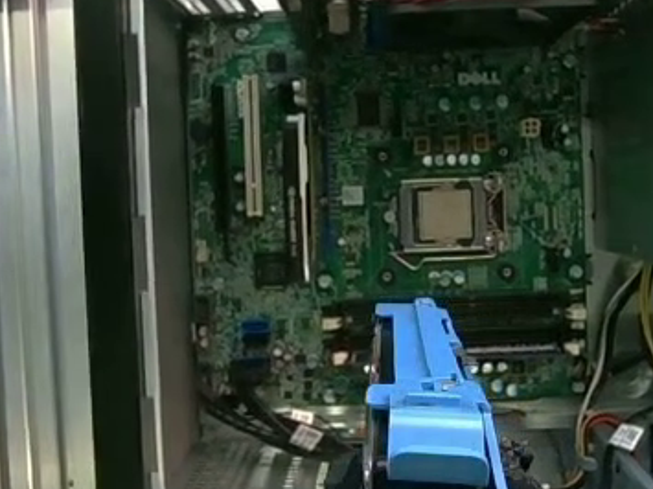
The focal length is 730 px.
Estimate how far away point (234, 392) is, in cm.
44.2
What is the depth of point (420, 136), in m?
0.446
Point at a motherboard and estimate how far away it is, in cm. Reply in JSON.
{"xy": [365, 173], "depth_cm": 45.1}
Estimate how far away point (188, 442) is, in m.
0.431
